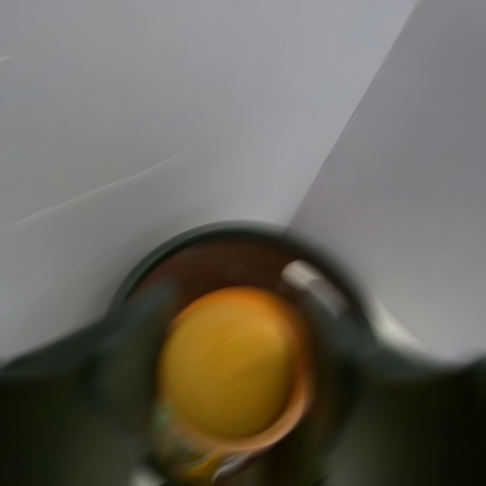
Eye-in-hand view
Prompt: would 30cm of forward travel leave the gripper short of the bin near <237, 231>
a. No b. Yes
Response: a

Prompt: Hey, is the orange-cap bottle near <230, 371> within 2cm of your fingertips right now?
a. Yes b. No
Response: b

